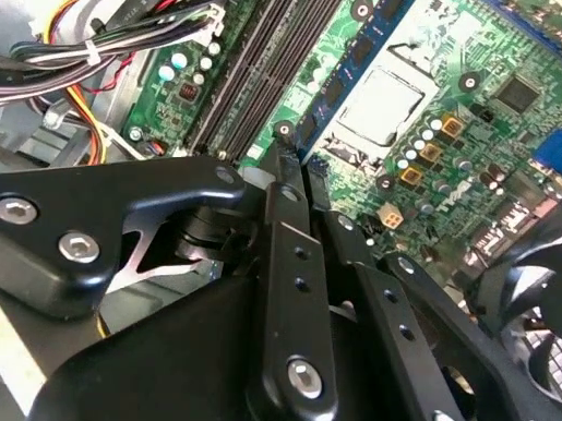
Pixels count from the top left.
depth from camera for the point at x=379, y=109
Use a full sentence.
The estimated depth of the point at x=379, y=109 from the camera is 240 mm.
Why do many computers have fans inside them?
Fans move air through the computer to carry heat away from its parts.
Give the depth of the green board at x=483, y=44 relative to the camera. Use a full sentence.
From the viewpoint of this photo, the green board at x=483, y=44 is 230 mm away.
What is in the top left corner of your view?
It's a bundle of cables in several colours, including black, yellow and red.
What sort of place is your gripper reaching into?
The inside of a computer case
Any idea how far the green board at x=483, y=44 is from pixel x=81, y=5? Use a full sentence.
The distance from the green board at x=483, y=44 to pixel x=81, y=5 is 213 mm.
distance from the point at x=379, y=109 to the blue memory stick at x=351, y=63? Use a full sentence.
Going straight from the point at x=379, y=109 to the blue memory stick at x=351, y=63 covers 83 mm.
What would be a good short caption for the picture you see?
Gripper working inside an open computer
